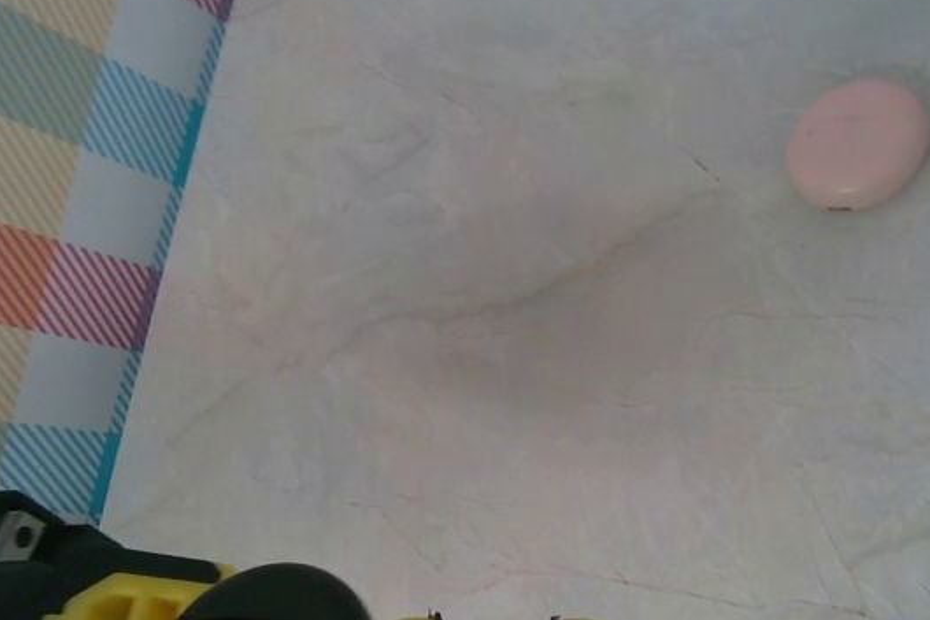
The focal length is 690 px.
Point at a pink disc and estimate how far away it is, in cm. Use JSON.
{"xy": [862, 141], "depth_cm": 25.6}
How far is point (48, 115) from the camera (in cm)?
60.7
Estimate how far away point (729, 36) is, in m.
0.318
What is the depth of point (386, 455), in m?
0.420
